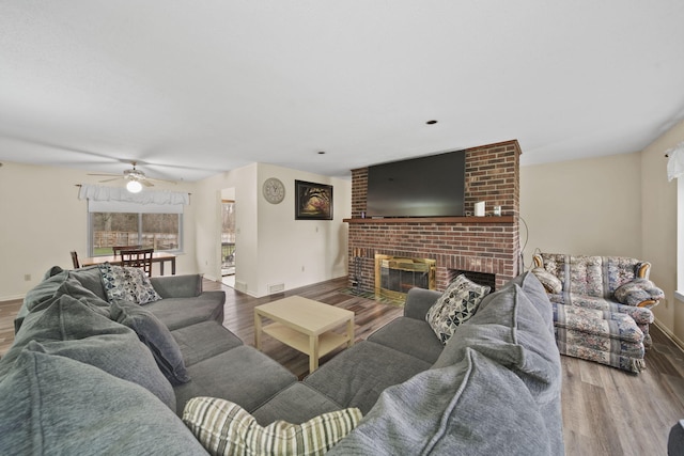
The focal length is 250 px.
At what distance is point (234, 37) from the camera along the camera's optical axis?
4.37ft

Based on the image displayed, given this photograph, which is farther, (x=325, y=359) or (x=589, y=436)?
(x=325, y=359)

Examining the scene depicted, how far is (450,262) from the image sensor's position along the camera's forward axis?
335 cm

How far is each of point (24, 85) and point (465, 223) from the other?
423cm

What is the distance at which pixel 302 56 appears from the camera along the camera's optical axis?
1.47 m

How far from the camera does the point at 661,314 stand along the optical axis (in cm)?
270

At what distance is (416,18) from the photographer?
1208 millimetres

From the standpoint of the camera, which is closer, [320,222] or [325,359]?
[325,359]

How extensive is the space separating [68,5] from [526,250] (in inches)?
211

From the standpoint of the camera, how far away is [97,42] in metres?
1.36

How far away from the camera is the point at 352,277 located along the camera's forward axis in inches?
177

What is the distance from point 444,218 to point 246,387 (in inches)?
115

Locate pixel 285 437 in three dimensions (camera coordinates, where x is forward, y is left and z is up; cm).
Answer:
(61, 14, -51)

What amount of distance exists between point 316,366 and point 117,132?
3111 millimetres

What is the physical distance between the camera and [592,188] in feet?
11.5

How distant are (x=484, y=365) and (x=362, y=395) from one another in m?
0.74

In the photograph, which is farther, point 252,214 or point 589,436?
point 252,214

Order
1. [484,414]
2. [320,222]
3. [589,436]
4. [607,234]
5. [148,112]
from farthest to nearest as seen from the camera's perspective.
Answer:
[320,222] > [607,234] > [148,112] > [589,436] > [484,414]

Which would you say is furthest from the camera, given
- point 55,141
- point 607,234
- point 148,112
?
point 607,234

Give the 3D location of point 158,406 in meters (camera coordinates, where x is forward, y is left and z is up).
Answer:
(0.58, 0.43, -0.42)

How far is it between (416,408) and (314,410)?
68cm

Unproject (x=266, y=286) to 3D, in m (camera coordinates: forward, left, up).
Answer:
(4.09, 1.25, -0.97)

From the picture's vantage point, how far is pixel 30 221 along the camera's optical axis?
3.96 m
